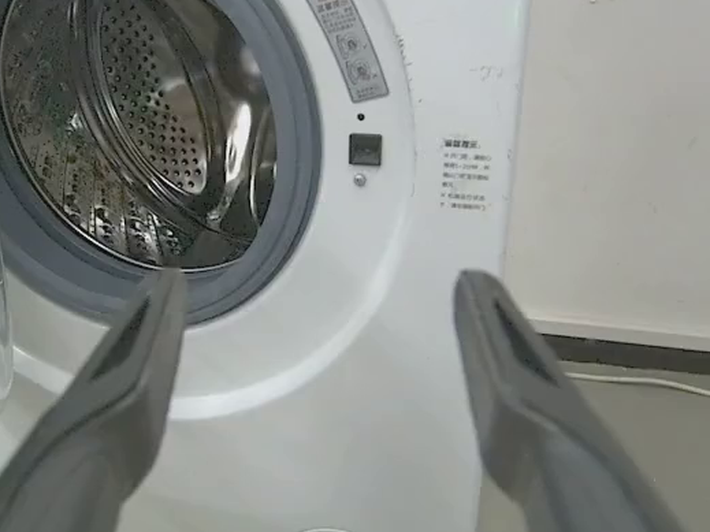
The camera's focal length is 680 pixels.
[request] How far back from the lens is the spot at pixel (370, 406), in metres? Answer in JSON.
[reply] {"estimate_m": 0.520}
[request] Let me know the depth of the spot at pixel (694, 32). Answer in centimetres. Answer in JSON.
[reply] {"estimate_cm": 84.2}
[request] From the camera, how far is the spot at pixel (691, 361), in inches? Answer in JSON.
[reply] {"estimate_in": 40.1}
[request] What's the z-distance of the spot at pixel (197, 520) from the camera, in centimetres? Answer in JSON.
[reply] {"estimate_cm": 61.9}
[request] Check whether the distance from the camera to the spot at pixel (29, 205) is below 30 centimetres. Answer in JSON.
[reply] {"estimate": false}
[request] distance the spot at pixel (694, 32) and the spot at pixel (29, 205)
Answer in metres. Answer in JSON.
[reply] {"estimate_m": 0.790}
